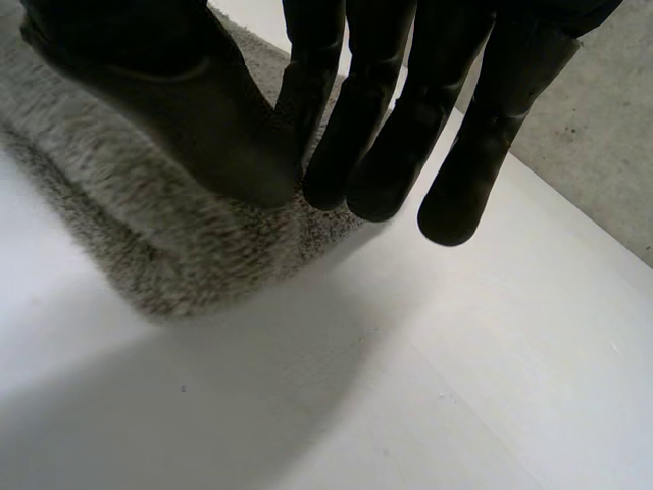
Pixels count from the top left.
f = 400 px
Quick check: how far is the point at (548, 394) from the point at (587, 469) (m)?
0.036
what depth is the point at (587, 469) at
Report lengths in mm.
191
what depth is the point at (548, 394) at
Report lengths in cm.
21.4
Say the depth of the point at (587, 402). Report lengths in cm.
22.5
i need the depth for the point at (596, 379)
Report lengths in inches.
9.8
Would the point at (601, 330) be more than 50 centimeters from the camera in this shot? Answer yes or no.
No
